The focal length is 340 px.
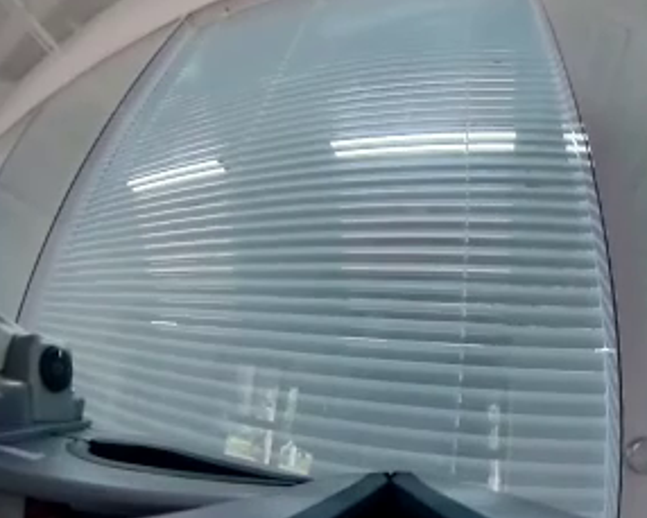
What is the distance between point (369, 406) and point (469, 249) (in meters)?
0.212

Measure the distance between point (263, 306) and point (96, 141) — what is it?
87.1cm

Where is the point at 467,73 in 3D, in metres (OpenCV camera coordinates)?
(0.227, -0.318, 0.511)

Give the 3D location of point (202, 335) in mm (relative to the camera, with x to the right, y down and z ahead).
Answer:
(-170, 103, 464)

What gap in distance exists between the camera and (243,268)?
489mm

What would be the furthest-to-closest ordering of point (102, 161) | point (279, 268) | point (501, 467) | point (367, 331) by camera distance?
point (102, 161), point (279, 268), point (367, 331), point (501, 467)

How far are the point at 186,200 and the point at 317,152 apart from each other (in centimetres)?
25.4

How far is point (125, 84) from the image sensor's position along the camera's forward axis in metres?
1.057

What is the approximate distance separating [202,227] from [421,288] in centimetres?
37.3

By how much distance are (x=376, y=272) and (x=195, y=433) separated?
0.310 metres

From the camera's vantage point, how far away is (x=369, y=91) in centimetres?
57.0

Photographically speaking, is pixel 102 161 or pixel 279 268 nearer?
pixel 279 268

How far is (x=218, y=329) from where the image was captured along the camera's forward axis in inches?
18.05

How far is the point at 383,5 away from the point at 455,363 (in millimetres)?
808

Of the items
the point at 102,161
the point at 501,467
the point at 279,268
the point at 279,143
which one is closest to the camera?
the point at 501,467

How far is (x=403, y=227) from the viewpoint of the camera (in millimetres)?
421

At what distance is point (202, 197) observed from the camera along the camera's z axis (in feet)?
1.967

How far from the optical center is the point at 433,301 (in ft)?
1.191

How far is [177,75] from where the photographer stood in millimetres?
910

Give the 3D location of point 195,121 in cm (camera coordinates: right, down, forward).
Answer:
(-28.5, -30.4, 73.8)

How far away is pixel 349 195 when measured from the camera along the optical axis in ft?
1.564

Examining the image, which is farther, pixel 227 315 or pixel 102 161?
pixel 102 161

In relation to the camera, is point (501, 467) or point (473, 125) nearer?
point (501, 467)
